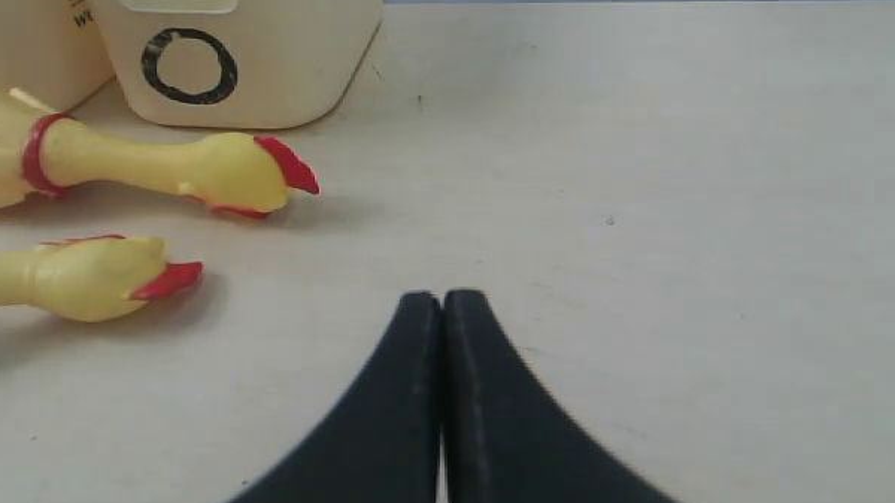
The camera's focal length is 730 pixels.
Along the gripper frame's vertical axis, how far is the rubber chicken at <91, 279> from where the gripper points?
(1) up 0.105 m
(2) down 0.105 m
2
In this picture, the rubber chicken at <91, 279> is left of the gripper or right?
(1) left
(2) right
1
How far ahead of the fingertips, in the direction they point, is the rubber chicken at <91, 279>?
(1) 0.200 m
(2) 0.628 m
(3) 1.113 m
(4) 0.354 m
1
